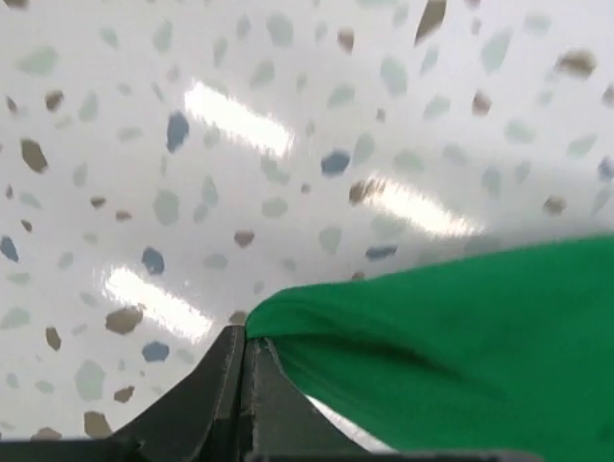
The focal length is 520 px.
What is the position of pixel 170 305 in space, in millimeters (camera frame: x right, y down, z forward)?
(-77, 42, 287)

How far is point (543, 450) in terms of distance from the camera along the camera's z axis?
0.901 feet

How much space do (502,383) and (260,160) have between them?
0.174 metres

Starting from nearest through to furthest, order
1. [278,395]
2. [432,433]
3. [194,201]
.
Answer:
[278,395], [432,433], [194,201]

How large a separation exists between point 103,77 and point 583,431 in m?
0.323

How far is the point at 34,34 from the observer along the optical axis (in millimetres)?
289

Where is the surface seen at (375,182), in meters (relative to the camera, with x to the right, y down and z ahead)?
(0.036, -0.025, 0.283)

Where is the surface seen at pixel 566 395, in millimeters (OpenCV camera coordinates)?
(135, 86, 275)

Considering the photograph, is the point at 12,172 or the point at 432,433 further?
the point at 12,172

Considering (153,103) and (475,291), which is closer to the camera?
(475,291)

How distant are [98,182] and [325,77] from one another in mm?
139

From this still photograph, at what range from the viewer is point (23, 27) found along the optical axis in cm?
29.0

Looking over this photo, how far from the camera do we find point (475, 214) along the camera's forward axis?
0.924 feet

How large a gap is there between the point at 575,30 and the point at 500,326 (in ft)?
0.515

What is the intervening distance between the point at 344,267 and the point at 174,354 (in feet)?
0.351

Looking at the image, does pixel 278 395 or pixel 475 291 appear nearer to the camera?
pixel 278 395

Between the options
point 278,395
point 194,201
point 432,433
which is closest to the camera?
point 278,395

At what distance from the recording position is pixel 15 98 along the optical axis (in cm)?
29.0

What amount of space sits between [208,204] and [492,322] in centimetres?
16.1

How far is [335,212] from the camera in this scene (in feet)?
0.932

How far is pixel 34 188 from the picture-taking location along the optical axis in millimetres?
289

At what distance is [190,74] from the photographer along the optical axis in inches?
11.28

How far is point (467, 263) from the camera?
27.1 cm
